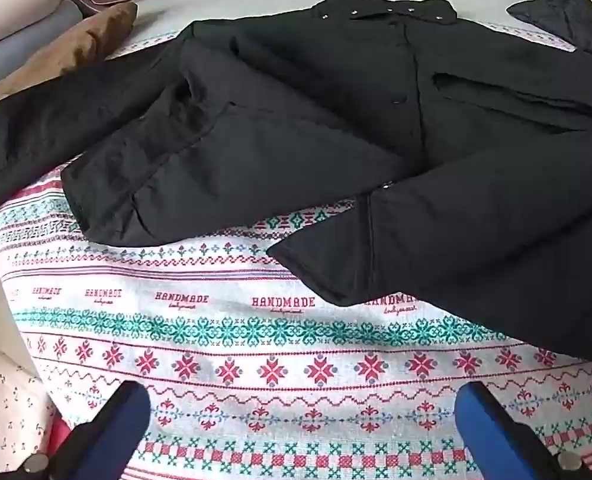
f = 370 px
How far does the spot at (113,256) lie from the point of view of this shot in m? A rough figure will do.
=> roughly 0.26 metres
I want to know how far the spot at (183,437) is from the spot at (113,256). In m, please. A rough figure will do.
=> roughly 0.15 metres
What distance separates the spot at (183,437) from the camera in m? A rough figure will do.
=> roughly 0.17 metres
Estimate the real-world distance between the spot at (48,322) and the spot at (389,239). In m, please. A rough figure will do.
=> roughly 0.25 metres
